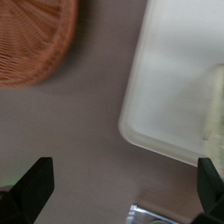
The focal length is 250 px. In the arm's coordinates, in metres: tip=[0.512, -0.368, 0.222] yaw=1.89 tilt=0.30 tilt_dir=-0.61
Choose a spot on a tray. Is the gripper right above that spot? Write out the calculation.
Tray: pixel (182, 29)
Going straight down, the gripper lands at: (171, 69)
Gap right in the picture ~ 0.013 m
Gap up in the picture ~ 0.060 m
Picture right, in the arm's axes = (cos(yaw), sin(yaw)) = (cos(1.89), sin(1.89)) = (-0.314, 0.949)
Picture up, in the arm's axes = (-sin(yaw), cos(yaw)) = (-0.949, -0.314)
Move = gap right * picture right + gap up * picture up = 0.013 * (-0.314, 0.949) + 0.060 * (-0.949, -0.314) = (-0.061, -0.007) m
Target = tip + move = (0.512, -0.368) + (-0.061, -0.007) = (0.451, -0.375) m
Length of the move = sqrt((-0.061)**2 + (-0.007)**2) = 0.061 m
Lined up (within 0.02 m)? 0.061 >= 0.02, so no
